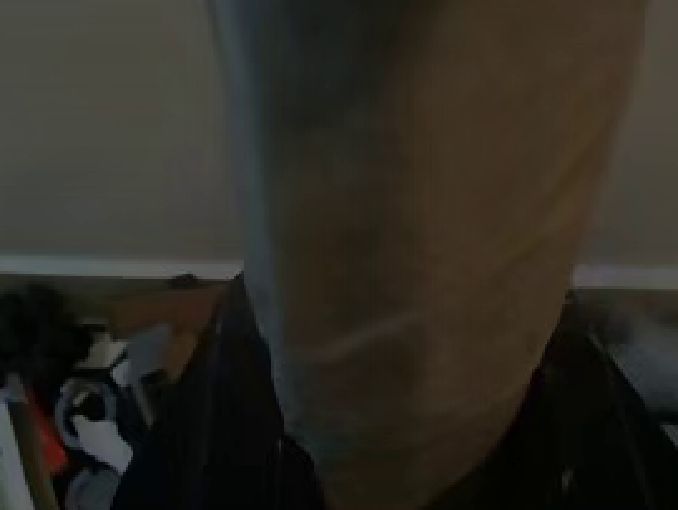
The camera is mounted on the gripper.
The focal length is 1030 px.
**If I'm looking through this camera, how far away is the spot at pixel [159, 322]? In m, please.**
1.028 metres.

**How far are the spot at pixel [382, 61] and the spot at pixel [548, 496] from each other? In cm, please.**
3.5 centimetres.

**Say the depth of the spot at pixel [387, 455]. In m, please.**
0.076 metres.

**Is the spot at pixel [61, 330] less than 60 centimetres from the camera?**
No.

